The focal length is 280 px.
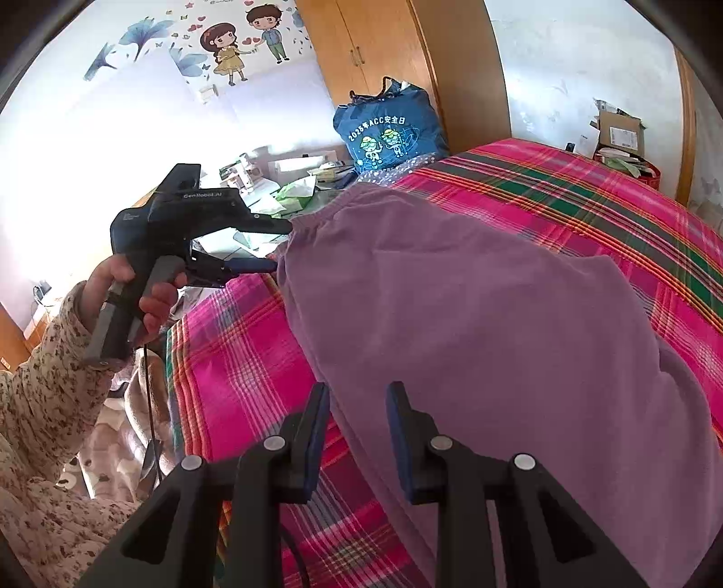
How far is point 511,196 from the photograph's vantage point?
0.278 m

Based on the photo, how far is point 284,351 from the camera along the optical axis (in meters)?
0.213

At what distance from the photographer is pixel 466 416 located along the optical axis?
12.7 cm

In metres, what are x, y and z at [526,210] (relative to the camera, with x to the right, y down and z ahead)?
(0.188, -0.121, 0.253)

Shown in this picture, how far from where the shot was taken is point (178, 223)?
0.191 m

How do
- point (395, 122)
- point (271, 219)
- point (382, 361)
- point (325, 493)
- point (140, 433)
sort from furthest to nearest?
point (395, 122), point (140, 433), point (271, 219), point (382, 361), point (325, 493)

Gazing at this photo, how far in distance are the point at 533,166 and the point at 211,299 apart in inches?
20.00

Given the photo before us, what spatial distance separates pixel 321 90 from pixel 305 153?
431mm

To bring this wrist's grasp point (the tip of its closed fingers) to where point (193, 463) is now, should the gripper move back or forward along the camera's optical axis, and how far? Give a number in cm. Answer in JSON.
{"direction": "back", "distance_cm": 6.7}

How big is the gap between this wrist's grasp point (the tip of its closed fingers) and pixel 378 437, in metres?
0.029

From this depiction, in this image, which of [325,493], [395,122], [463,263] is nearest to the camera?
[325,493]

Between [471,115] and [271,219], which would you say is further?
[471,115]

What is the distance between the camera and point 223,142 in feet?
3.748

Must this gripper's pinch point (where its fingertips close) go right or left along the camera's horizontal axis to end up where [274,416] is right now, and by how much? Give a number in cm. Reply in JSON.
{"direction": "left", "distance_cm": 5.9}

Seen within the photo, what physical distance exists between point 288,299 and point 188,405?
5.30 inches

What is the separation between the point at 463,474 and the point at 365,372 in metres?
0.106

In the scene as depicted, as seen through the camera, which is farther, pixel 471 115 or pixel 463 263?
pixel 471 115

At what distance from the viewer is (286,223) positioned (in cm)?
25.6

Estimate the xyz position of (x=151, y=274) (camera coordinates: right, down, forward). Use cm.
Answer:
(-17.6, -3.6, 18.5)

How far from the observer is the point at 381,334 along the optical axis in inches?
7.10

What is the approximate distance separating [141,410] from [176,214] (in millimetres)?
631

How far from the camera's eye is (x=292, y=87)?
3.750 feet

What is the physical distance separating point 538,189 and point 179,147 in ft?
5.062

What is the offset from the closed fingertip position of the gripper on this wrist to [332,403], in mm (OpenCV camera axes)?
(-17, 16, 34)

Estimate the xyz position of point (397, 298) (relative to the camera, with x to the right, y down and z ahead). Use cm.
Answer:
(2.8, -1.4, 19.7)

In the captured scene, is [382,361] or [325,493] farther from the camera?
[382,361]

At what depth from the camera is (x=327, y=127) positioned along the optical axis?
55.32 inches
